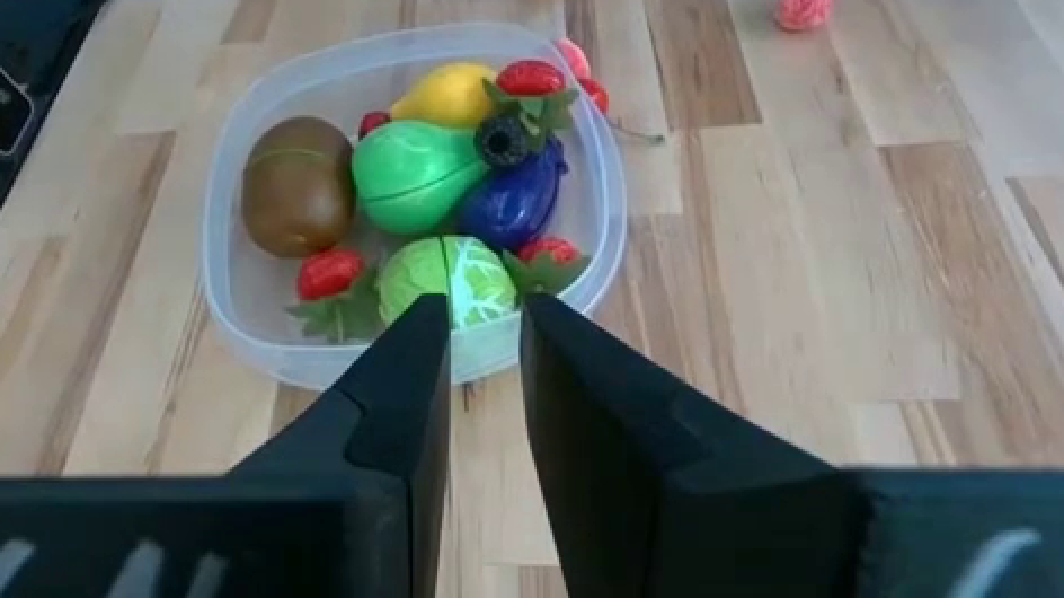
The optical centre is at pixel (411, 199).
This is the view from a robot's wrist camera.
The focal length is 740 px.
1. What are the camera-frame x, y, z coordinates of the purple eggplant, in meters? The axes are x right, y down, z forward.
(0.031, 0.002, 0.281)
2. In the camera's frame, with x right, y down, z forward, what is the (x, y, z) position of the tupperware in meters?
(-0.040, -0.070, 0.399)
